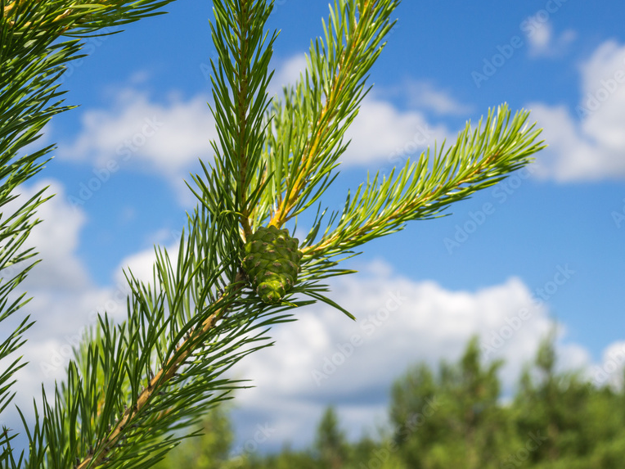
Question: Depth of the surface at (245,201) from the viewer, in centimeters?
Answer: Roughly 40.9 cm from the viewpoint.

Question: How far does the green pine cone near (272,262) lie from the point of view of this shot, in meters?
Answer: It's roughly 0.390 m from the lens.

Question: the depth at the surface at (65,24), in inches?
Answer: About 13.9 in.

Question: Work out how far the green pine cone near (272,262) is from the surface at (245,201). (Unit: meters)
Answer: Just about 0.037 m.

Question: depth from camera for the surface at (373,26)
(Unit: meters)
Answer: It's 0.447 m away.

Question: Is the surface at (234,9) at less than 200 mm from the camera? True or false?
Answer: False.

